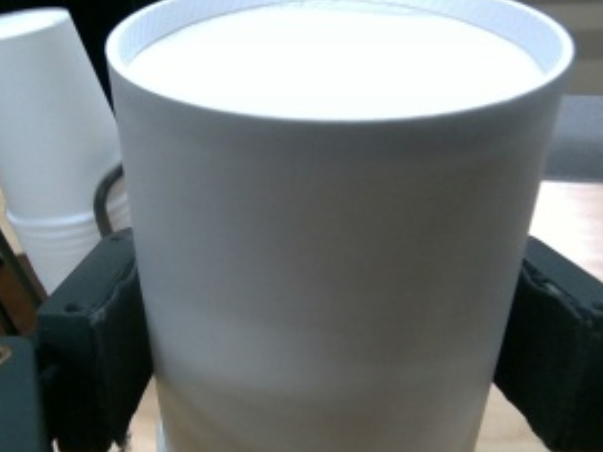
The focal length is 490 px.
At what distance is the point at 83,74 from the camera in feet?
0.732

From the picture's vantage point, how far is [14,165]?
0.223 meters

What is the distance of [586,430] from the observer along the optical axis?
0.071m

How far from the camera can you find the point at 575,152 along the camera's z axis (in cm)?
171.6

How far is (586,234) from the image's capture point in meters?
0.368

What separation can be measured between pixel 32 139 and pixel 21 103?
1.7 centimetres

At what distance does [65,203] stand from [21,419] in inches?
8.03

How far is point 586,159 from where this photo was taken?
5.484 feet

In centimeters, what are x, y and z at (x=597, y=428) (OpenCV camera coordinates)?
(4.2, 2.9, 7.1)

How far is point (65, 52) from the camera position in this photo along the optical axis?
213mm

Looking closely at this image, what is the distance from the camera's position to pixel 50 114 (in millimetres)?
214

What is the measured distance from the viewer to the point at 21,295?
0.342 meters

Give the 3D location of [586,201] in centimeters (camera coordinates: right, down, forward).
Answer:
(23.0, -2.0, 40.3)

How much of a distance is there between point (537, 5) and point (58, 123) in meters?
1.364

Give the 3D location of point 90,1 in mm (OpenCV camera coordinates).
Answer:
(-542, -576, 1208)

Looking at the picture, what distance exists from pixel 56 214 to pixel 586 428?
0.233 meters
